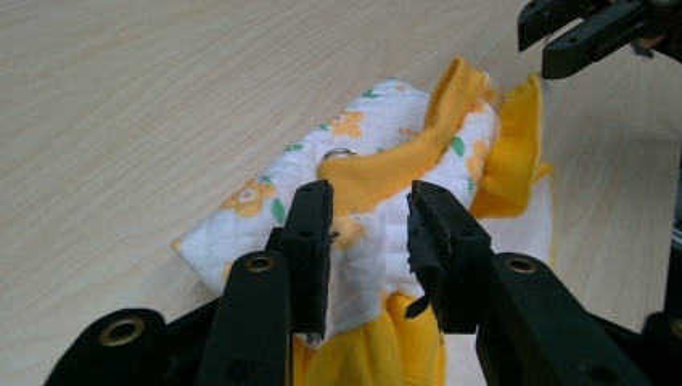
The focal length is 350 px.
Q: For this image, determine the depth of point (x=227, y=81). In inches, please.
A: The depth is 10.6 inches.
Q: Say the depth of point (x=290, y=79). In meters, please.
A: About 0.284 meters.
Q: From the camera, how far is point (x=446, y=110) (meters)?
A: It's roughly 0.164 meters from the lens.
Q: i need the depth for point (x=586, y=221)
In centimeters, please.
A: Approximately 24.6 centimeters.
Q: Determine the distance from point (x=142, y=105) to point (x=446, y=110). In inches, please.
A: ~8.1 inches
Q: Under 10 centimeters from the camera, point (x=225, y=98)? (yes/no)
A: No.
